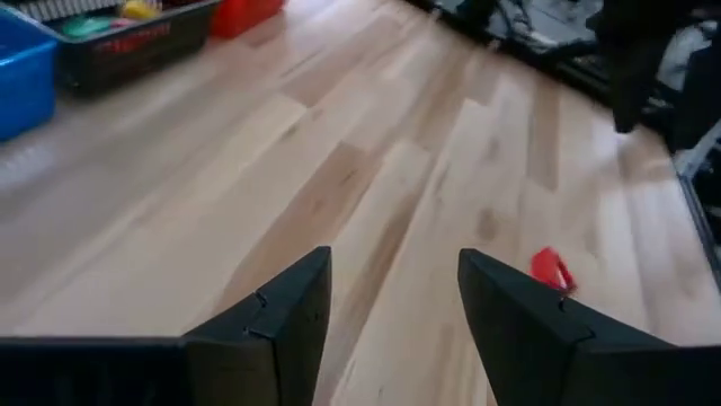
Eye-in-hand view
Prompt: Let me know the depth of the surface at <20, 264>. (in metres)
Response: Somewhere near 0.203 meters.

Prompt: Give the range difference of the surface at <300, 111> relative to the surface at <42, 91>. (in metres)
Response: The surface at <300, 111> is 0.132 meters farther back.

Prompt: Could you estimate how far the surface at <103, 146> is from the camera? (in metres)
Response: 0.271 meters or so.

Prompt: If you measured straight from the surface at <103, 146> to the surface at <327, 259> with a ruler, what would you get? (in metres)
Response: That's roughly 0.262 meters.

